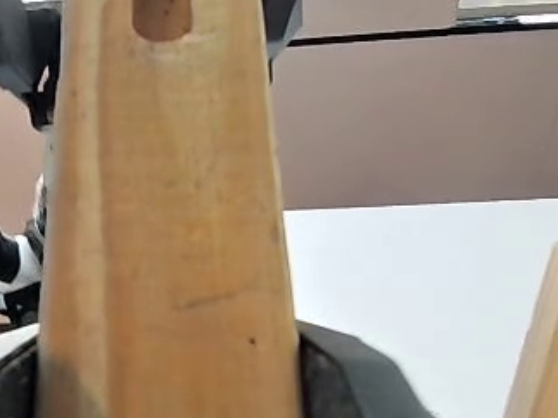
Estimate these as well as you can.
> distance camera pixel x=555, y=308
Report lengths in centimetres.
Pixel x=555, y=308 sits about 23.1 cm away.
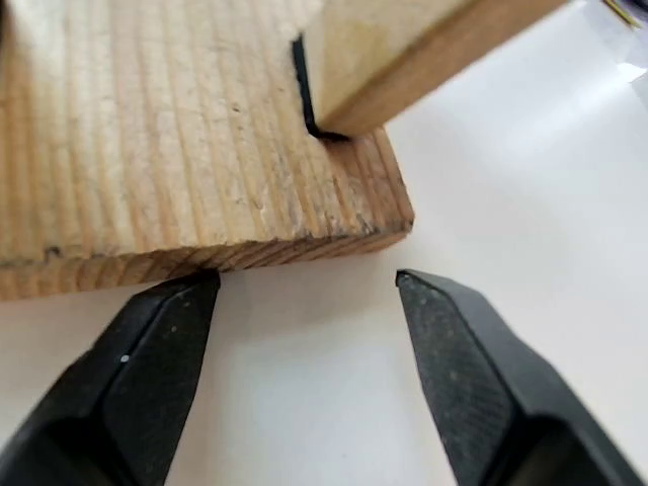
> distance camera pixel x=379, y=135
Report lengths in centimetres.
Pixel x=379, y=135 sits about 10.9 cm away.
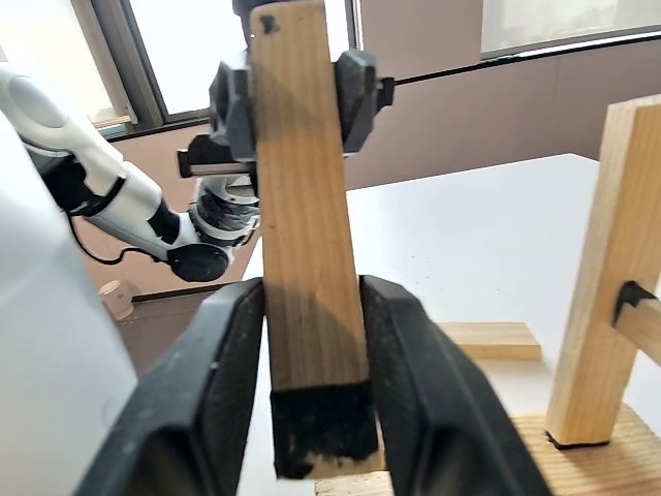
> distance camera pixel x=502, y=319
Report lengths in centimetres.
Pixel x=502, y=319 sits about 34.4 cm away.
